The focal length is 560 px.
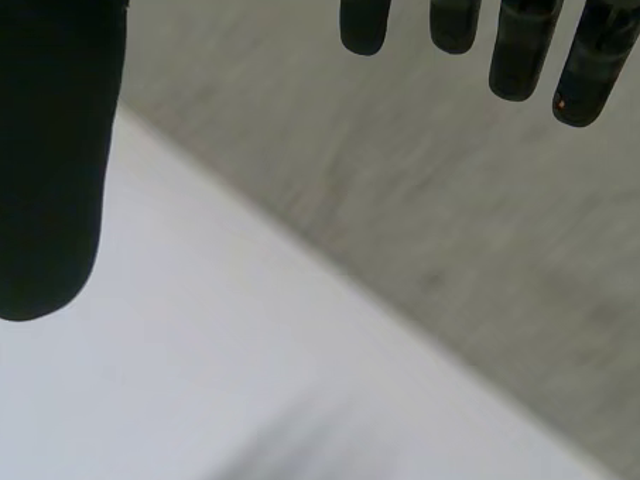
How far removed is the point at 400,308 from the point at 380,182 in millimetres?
169

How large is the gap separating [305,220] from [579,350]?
0.389 m

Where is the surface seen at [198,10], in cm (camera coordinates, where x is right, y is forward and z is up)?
(-17.3, 80.4, 32.8)

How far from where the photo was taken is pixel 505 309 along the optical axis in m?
0.680

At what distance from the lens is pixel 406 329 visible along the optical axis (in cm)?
71.6

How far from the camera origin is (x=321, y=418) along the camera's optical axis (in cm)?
51.1

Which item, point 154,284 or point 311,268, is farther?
point 311,268

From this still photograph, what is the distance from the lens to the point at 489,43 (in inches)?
25.06

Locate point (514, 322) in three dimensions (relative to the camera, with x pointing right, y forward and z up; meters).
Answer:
(0.241, 0.677, -0.102)

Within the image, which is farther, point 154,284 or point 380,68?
point 380,68

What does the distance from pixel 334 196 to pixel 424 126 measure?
0.506 feet

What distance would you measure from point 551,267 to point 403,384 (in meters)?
0.226

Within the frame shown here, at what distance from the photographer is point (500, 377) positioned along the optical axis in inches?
27.35

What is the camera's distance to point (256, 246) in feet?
2.346

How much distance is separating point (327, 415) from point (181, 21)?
60.6cm

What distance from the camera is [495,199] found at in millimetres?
664

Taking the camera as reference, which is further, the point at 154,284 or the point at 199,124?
the point at 199,124

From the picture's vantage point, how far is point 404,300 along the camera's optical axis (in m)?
0.736

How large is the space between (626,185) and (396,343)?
317 mm

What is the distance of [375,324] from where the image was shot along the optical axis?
0.688m

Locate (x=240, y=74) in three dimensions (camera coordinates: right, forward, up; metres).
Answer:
(-0.110, 0.790, 0.233)
